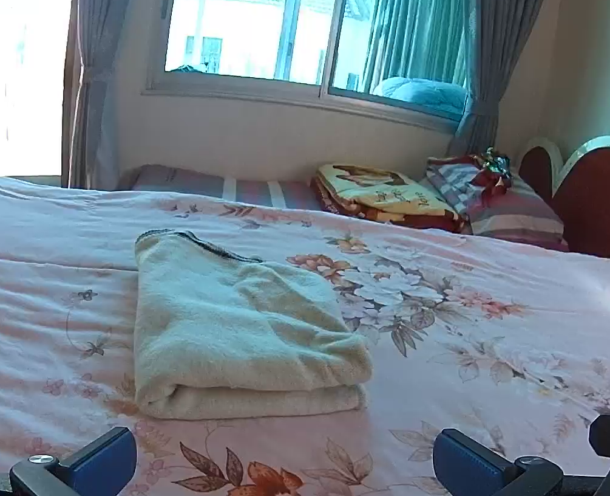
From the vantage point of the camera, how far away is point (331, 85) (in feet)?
6.95

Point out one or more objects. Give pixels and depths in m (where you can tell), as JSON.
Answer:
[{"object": "cream fleece garment", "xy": [238, 334], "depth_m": 0.354}, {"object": "red headboard", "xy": [609, 212], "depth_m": 1.586}, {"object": "window", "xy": [311, 11]}]

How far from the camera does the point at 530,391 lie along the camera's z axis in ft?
1.40

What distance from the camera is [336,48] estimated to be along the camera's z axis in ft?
6.74

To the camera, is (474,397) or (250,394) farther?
(474,397)

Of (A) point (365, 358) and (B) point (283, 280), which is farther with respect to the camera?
(B) point (283, 280)

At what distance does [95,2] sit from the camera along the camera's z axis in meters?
1.59

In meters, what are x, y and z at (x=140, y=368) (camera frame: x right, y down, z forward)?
(-0.123, 0.087, 0.313)

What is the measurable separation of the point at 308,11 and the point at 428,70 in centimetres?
74.9

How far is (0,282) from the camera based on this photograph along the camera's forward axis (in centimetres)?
42.4

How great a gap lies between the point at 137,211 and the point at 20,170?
2.15 metres

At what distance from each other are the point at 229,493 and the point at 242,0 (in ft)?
7.29

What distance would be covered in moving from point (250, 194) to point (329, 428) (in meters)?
1.60

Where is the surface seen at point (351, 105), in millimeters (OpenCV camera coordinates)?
(226, -694, 2118)

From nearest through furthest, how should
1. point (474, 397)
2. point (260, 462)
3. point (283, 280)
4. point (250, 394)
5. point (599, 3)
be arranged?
1. point (260, 462)
2. point (250, 394)
3. point (474, 397)
4. point (283, 280)
5. point (599, 3)

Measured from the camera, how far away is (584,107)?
184.5 centimetres

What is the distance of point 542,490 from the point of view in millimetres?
73

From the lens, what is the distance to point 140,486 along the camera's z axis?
0.24 meters
